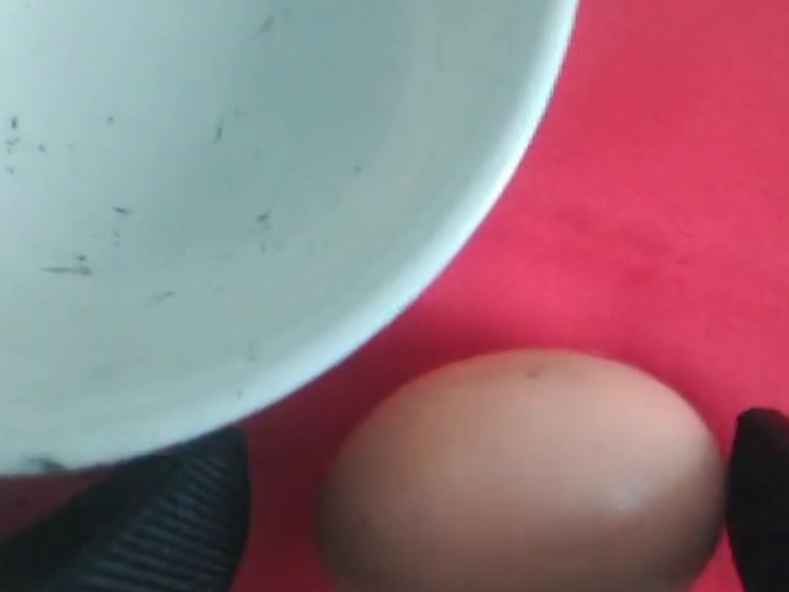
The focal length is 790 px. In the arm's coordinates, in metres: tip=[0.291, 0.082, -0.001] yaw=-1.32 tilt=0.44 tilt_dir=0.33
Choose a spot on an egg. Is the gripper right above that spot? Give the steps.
Egg: pixel (521, 507)
Where the gripper would land: (496, 467)
Gap right in the image ≈ 0.004 m
Gap up in the image ≈ -0.001 m
Image right, in the arm's axes = (cos(yaw), sin(yaw)) = (cos(-1.32), sin(-1.32)) = (0.248, -0.969)
Image up, in the arm's axes = (-sin(yaw), cos(yaw)) = (0.969, 0.248)
Move = gap right × image right + gap up × image up = 0.004 × (0.248, -0.969) + (-0.001) × (0.969, 0.248) = (0.000, -0.004) m
Goal = tip + move = (0.291, 0.082) + (0.000, -0.004) = (0.291, 0.078) m
Length of the move = √(0.000² + (-0.004)²) = 0.004 m
Lined up (within 0.02 m)? 0.004 < 0.02, so yes
